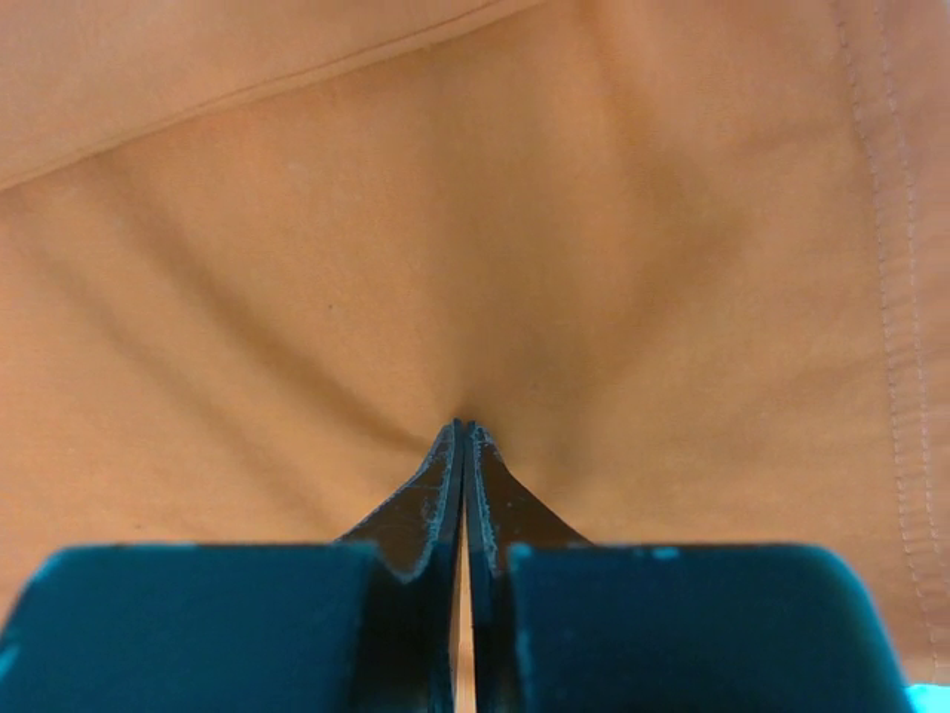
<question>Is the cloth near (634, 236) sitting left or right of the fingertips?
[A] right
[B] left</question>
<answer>A</answer>
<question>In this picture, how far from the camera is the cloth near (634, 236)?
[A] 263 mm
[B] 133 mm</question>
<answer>B</answer>
